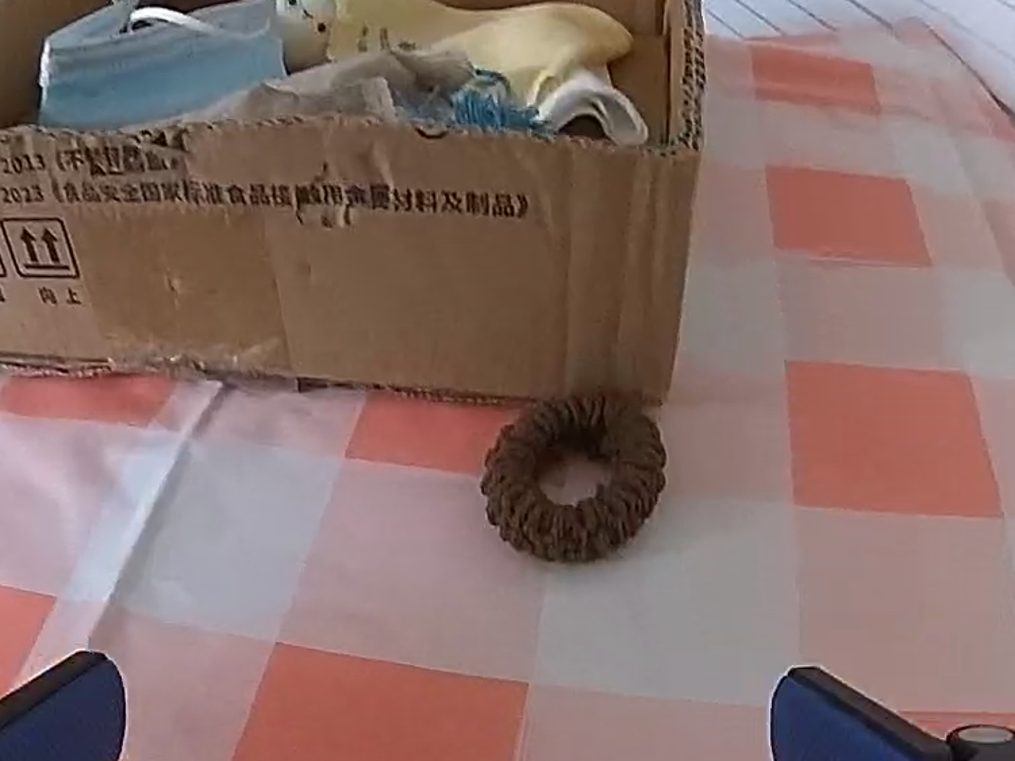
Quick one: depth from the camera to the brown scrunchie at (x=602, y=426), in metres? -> 0.238m
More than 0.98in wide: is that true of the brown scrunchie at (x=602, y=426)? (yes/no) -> yes
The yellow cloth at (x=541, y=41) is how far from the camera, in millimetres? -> 345mm
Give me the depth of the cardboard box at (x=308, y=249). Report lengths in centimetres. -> 23.0cm
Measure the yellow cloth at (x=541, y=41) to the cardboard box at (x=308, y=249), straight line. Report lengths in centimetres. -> 16.5cm
